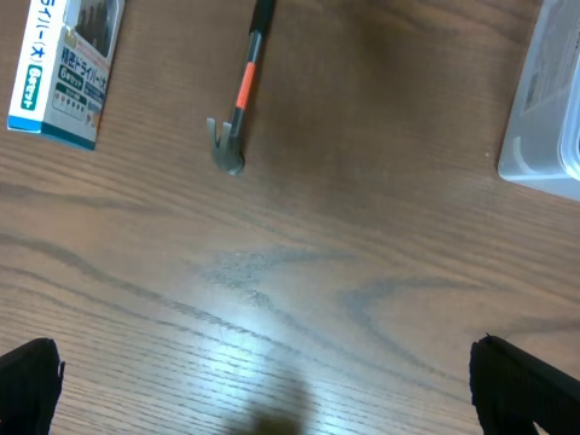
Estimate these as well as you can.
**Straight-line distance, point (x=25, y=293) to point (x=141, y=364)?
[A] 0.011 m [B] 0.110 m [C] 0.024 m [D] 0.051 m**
B

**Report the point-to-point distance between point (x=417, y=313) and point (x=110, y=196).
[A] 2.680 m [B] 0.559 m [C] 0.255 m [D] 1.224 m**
C

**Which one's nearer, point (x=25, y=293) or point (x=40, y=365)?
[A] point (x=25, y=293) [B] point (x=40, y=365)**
B

